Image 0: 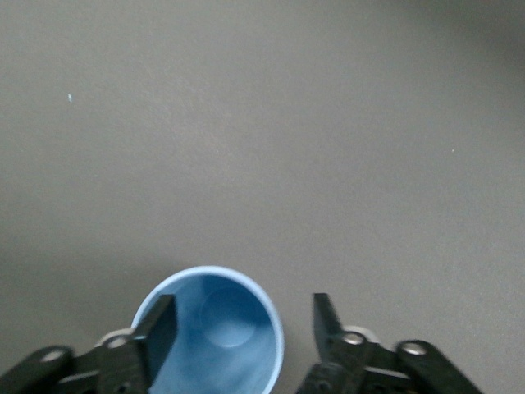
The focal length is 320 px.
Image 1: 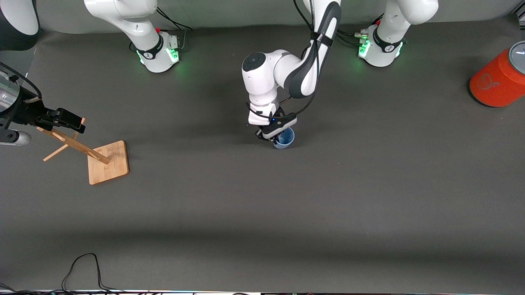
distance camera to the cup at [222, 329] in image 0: 0.240 m
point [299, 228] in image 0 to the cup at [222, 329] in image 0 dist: 0.103 m
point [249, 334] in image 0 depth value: 0.242 m
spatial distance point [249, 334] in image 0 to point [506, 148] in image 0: 0.282 m
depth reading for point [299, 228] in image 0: 0.276 m
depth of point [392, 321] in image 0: 0.258 m
